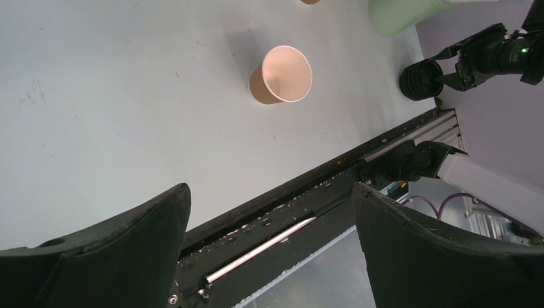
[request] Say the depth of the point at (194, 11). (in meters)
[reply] 0.451 meters
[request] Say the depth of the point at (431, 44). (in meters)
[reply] 0.774 meters
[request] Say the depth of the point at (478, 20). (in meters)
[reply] 0.662 meters
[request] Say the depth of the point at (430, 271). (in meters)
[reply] 0.075 meters
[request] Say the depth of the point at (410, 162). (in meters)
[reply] 0.563 meters
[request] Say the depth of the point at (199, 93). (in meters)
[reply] 0.452 meters
